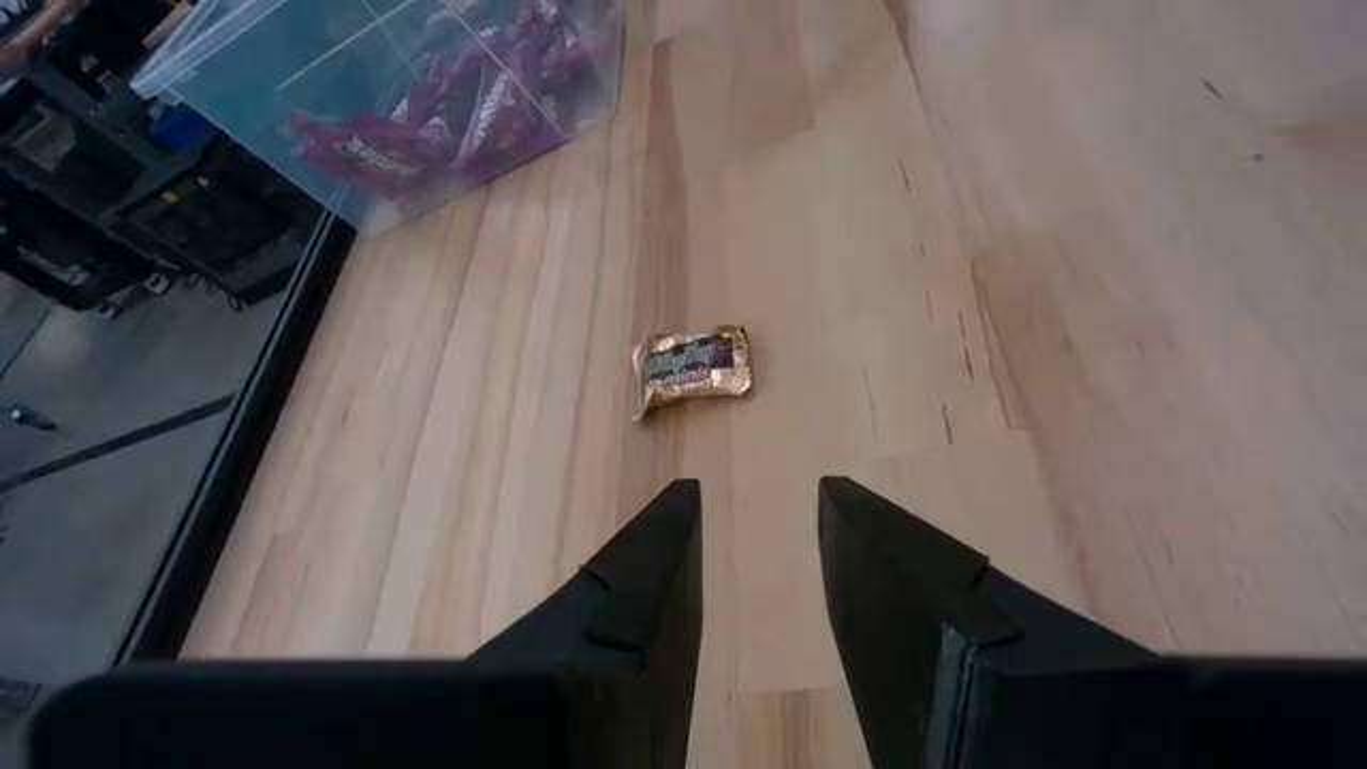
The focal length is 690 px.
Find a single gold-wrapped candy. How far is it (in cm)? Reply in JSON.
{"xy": [695, 364], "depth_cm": 26.0}
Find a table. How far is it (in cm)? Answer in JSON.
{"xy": [1111, 302], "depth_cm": 20.7}
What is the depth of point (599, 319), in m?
0.32
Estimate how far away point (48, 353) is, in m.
3.66
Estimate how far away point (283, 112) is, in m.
0.40
